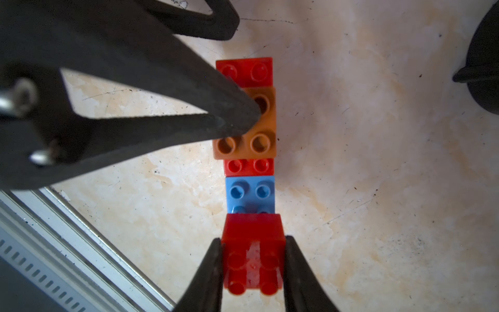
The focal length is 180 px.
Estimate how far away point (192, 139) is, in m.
0.075
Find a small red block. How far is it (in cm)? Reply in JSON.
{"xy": [236, 167], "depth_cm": 10.6}
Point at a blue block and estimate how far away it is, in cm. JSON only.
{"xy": [250, 191], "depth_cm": 10.9}
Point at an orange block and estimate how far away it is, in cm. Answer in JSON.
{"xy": [253, 145], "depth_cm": 8.9}
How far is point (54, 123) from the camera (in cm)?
5.1
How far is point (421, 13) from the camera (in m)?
0.152
